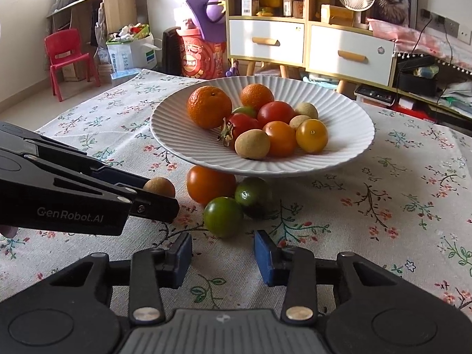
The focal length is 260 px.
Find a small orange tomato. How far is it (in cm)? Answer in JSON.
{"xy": [281, 133], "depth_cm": 21.1}
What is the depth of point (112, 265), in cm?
8.6
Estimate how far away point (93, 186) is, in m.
0.119
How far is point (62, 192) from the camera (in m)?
0.088
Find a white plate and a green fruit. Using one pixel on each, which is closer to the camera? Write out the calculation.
White plate: at (349, 124), depth ≈ 22.7 cm
Green fruit: at (223, 215), depth ≈ 16.0 cm
Depths: 16.0 < 22.7
Answer: green fruit
